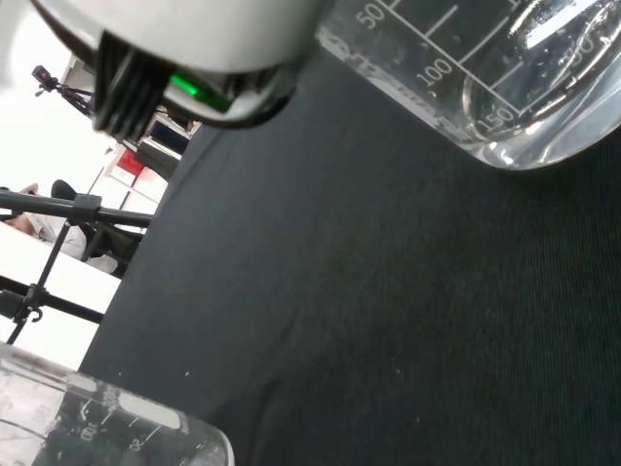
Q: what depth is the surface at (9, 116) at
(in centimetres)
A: 477.2 cm
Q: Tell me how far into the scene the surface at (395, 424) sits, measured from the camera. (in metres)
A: 0.136 m
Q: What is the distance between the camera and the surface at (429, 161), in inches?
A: 7.4 in
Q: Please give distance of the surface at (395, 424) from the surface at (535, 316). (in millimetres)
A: 42 mm
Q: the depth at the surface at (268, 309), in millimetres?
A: 239 mm
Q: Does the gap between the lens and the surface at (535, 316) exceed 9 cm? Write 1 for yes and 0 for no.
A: 1
